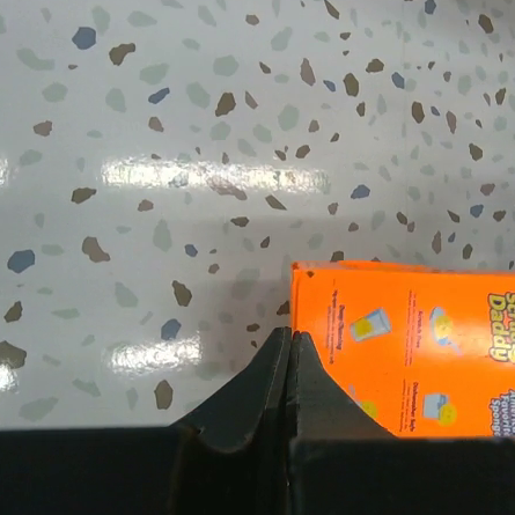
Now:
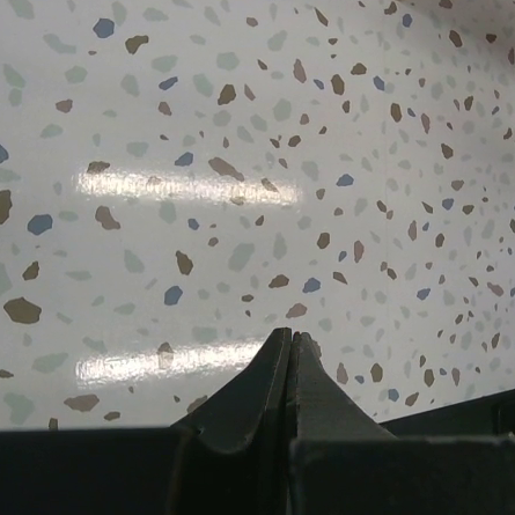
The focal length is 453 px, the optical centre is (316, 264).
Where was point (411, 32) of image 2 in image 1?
[434, 20]
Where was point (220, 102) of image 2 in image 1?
[218, 113]
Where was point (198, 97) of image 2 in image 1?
[193, 109]
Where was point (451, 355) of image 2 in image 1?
hidden
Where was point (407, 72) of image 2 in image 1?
[431, 65]
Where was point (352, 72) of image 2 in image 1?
[367, 69]
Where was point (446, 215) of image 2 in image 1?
[474, 224]
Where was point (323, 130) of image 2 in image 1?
[335, 137]
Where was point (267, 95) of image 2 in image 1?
[271, 101]
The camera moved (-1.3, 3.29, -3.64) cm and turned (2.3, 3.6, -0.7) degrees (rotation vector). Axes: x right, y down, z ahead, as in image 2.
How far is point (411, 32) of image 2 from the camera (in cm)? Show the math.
Same point in image 1: (434, 20)
Lens distortion: small
Without the rotation = (434, 20) rotated by (-2.3, -3.6, 0.7) degrees = (405, 47)
Shift in y = 47 - 32 = 15 px
Pixels from centre = 47 - 264 = -217 px
Depth = (focal length × move down - pixels from centre × move ahead) / shift = (453 × 3.29 - (-217) × (-3.64)) / 15 = (1490.37 - 789.88) / 15 = 700.49 / 15 = 46.7 cm
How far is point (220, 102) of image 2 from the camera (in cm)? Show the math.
Same point in image 1: (218, 113)
Lens distortion: small
Without the rotation = (218, 113) rotated by (-2.3, -3.6, 0.7) degrees = (191, 129)
Shift in x = 191 - 220 = -29 px
Pixels from centre = 191 - 316 = -125 px
Depth = (focal length × move right - pixels from centre × move ahead) / shift = (453 × (-1.3) - (-125) × (-3.64)) / (-29) = (-588.9 - 455) / (-29) = -1043.9 / (-29) = 36.0 cm
